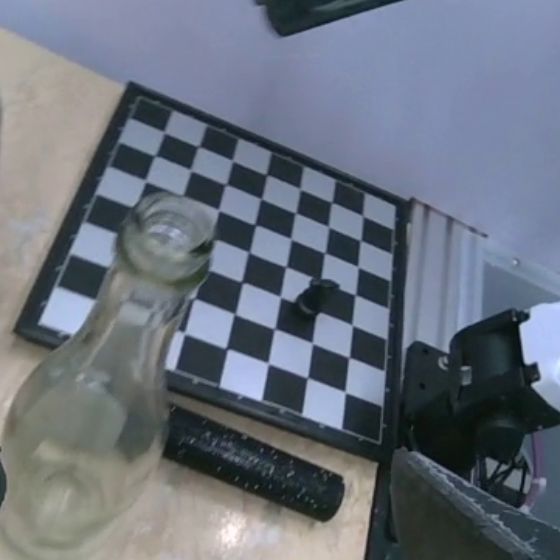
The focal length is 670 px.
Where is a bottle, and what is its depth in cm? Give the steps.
Location: (87, 416)
Endpoints: (58, 348), (166, 415)
Apparent size = √((166 - 58)² + (415 - 348)²) = 127 px
Actual size ≈ 5.7 cm
Depth = focal length · actual size / apparent size = 670 · 5.7 / 127 = 30.1 cm
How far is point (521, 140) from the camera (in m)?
0.649
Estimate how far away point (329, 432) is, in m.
0.535
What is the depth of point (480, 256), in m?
0.738
